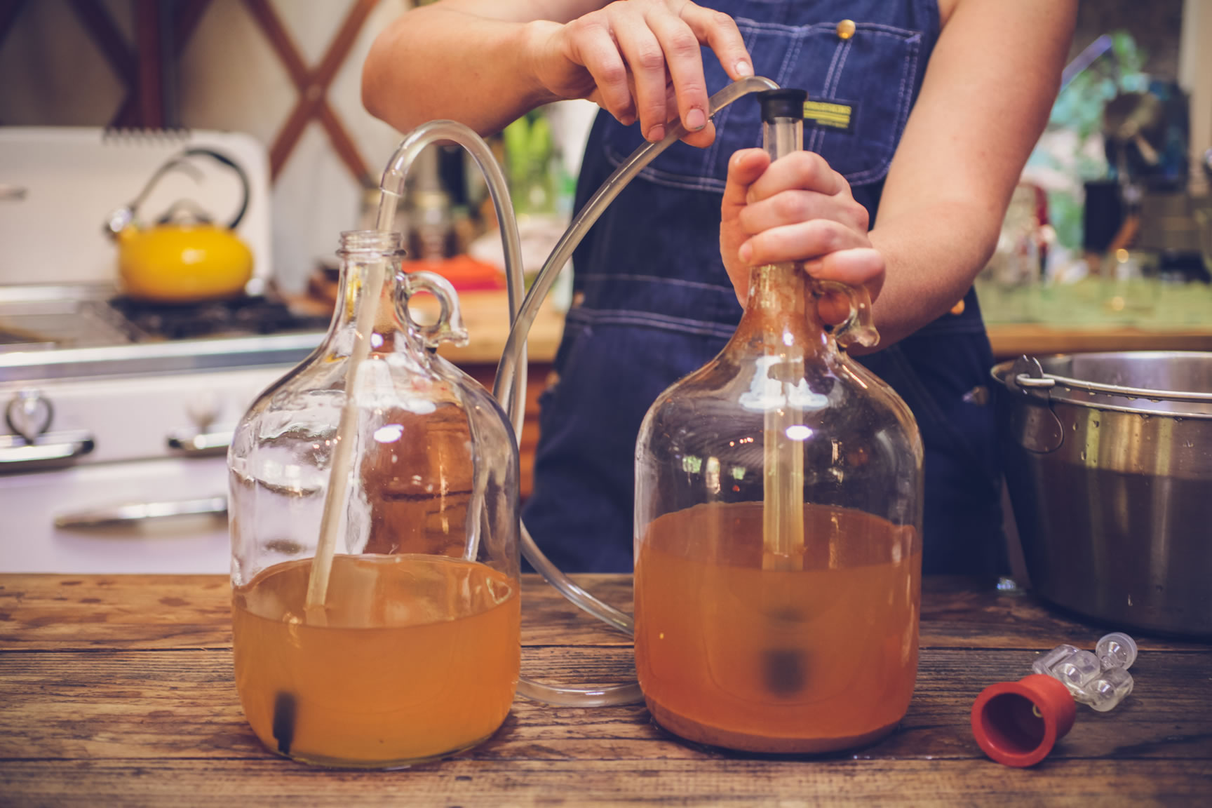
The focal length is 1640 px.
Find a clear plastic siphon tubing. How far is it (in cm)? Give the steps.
Pixel: (522, 324)
Edges: (469, 130), (571, 701)
Apparent size = sqrt((571 - 469)^2 + (701 - 130)^2) = 580 px
True size ≈ 35.0 cm
Distance from the camera = focal length * true size / apparent size = 1640 * 35.0 / 580 = 99.0 cm
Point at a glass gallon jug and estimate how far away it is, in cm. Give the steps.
Pixel: (780, 526)
Edges: (771, 749), (795, 95)
Apparent size = sqrt((795 - 771)^2 + (749 - 95)^2) = 654 px
True size ≈ 35.7 cm
Distance from the camera = focal length * true size / apparent size = 1640 * 35.7 / 654 = 89.5 cm
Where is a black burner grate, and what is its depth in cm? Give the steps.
Pixel: (214, 319)
Edges: (111, 304), (326, 319)
Apparent size = sqrt((326 - 111)^2 + (319 - 304)^2) = 216 px
True size ≈ 30.0 cm
Distance from the camera = focal length * true size / apparent size = 1640 * 30.0 / 216 = 227.8 cm
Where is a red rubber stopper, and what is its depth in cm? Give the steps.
Pixel: (1022, 719)
Edges: (977, 738), (1072, 698)
Apparent size = sqrt((1072 - 977)^2 + (738 - 698)^2) = 103 px
True size ≈ 5.7 cm
Distance from the camera = focal length * true size / apparent size = 1640 * 5.7 / 103 = 90.8 cm
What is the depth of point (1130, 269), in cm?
258.1
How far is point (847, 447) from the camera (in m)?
0.895
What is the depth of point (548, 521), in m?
1.505
